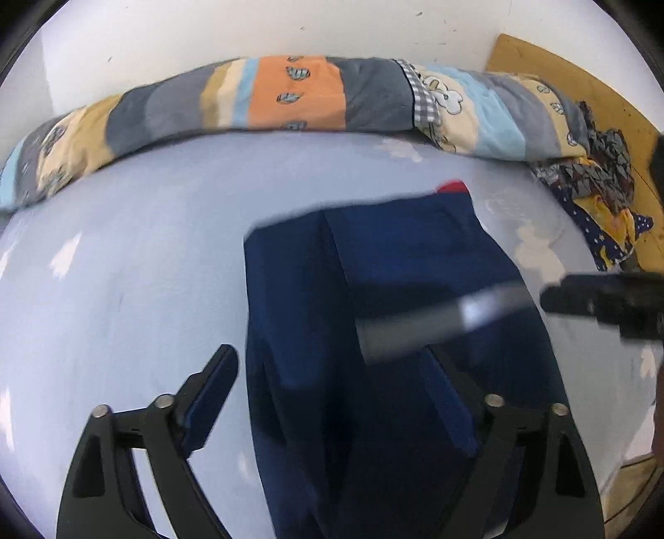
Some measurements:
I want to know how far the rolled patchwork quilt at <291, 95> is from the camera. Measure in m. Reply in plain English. Estimated at 0.355 m.
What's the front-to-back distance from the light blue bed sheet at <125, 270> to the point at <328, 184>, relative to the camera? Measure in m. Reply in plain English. About 0.108 m further away.
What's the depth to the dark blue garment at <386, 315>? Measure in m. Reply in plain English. Approximately 0.170 m.
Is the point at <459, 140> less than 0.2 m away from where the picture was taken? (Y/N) N
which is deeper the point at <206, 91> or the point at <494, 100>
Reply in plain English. the point at <494, 100>
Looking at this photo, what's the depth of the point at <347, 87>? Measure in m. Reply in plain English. I'd say 0.364 m.
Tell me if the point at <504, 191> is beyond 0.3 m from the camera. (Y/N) Y
